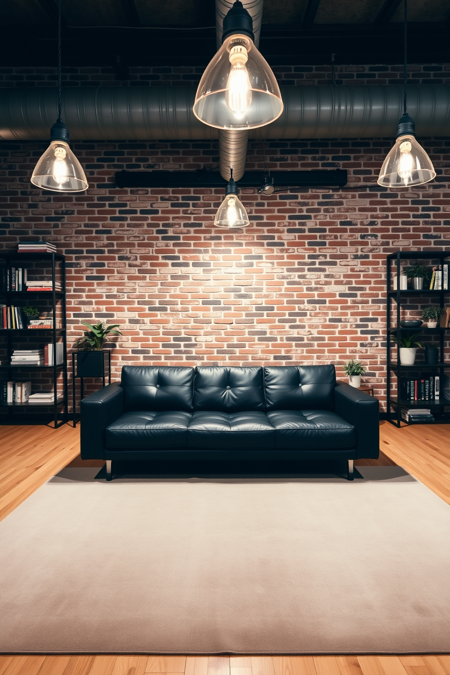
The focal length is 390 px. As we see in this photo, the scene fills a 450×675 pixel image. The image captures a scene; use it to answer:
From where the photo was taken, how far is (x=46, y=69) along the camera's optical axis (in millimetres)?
4539

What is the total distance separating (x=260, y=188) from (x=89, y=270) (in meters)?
2.26

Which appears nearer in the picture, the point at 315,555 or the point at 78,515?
the point at 315,555

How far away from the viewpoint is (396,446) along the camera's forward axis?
3.72 m

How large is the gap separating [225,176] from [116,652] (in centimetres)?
426

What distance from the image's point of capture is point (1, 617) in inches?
61.8

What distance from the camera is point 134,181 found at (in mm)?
4602

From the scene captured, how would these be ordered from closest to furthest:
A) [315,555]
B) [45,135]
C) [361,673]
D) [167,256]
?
[361,673], [315,555], [45,135], [167,256]

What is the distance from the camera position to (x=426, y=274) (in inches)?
176

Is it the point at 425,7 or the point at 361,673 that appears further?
the point at 425,7

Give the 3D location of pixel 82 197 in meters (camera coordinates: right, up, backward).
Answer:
(-1.72, 1.69, -4.69)

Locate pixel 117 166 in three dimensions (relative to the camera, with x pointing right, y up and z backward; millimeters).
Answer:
(-1292, 2056, -4680)

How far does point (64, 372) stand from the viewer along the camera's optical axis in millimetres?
4629

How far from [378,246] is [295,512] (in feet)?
11.3

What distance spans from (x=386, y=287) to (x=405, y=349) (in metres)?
0.78

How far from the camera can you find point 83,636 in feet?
4.82

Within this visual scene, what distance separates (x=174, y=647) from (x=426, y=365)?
12.9ft

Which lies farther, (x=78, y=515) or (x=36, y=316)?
(x=36, y=316)

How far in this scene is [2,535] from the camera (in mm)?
2184

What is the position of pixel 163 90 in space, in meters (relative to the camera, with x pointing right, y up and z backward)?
(-0.60, 2.38, -3.74)

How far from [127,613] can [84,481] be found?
61.5 inches

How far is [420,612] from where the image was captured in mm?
1579

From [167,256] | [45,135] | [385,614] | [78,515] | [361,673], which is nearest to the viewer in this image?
[361,673]
